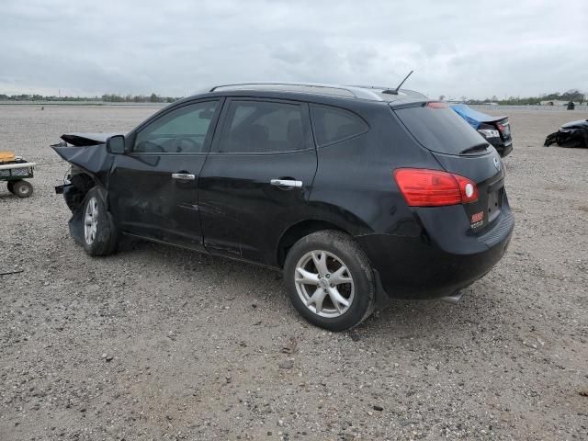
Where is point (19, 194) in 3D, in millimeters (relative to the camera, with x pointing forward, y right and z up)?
(8312, -4361, 416)

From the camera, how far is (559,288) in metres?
4.75

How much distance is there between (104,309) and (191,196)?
117 centimetres

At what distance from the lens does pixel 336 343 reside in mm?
3736

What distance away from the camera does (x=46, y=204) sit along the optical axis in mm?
7949

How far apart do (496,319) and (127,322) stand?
2.91m

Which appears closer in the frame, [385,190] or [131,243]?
[385,190]

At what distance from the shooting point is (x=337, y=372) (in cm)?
340

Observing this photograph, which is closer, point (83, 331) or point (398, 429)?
point (398, 429)

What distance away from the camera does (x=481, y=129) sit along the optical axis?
11086 millimetres

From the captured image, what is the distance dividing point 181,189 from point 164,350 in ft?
4.77

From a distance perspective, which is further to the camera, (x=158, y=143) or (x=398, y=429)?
(x=158, y=143)

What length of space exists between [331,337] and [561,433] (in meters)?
1.56

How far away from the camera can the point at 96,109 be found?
50.7m

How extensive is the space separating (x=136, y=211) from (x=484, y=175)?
3.14 metres

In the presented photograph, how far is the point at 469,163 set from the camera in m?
3.60

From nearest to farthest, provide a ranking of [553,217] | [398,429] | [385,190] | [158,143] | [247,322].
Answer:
[398,429]
[385,190]
[247,322]
[158,143]
[553,217]

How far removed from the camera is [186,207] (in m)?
4.50

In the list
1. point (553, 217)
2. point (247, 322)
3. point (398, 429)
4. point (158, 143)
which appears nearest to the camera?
point (398, 429)

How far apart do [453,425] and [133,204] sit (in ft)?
11.3

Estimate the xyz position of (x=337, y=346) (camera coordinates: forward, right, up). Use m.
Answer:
(3.70, 0.31, -0.89)

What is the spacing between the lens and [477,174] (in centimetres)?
361

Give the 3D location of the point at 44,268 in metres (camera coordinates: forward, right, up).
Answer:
(5.16, -2.46, -0.48)
